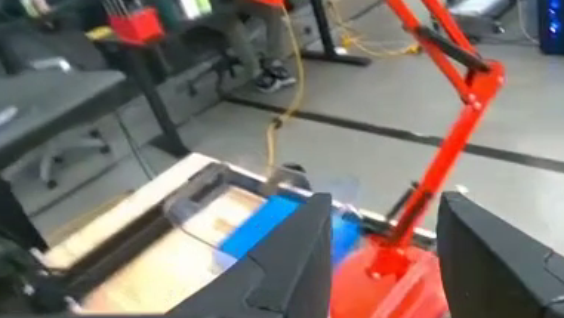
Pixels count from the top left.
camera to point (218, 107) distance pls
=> 367.3 cm or so.
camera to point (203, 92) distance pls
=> 391.5 cm or so.
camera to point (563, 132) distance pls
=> 209.0 cm or so.
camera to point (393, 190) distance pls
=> 218.7 cm or so.
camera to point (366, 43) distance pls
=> 376.9 cm or so.
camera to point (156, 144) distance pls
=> 336.5 cm or so.
